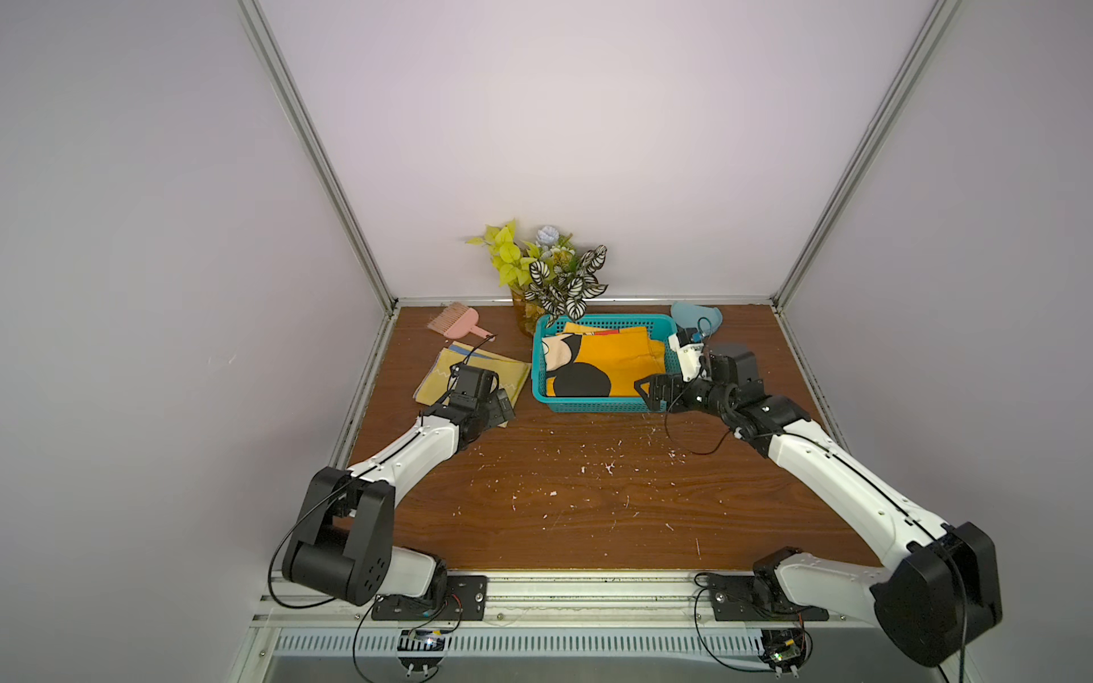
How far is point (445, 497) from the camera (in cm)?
88.0
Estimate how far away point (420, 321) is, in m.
1.198
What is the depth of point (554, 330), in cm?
106.9
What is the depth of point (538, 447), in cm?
93.9
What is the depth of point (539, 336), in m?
1.024
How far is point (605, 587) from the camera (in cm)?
77.5
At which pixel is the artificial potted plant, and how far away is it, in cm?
(551, 276), 93.6 cm
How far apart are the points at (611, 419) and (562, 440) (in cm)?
12.9
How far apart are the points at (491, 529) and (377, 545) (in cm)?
42.7
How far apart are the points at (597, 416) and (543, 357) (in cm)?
19.4
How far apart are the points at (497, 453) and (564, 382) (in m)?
0.223
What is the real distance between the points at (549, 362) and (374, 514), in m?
0.613
